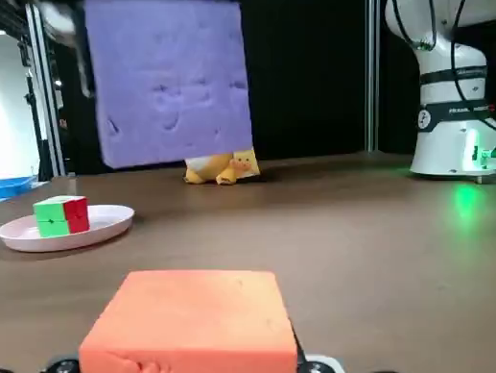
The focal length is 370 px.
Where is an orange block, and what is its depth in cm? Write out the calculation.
Pixel: (187, 353)
Opposite edges: (80, 352), (295, 352)
Size in pixels = 295 - 80 = 215 px
Real size ~ 5.7 cm
Depth = focal length * real size / size in pixels = 370 * 5.7 / 215 = 9.8 cm
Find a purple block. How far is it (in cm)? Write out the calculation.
Pixel: (168, 55)
Opposite edges: (96, 83), (244, 67)
Size in pixels = sqrt((244 - 96)**2 + (83 - 67)**2) = 149 px
Real size ~ 10.1 cm
Depth = focal length * real size / size in pixels = 370 * 10.1 / 149 = 25.1 cm
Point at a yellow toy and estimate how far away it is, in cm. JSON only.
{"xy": [225, 169], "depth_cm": 86.4}
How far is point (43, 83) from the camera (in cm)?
124.0
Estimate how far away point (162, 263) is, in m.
0.390
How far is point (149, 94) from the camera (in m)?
0.244
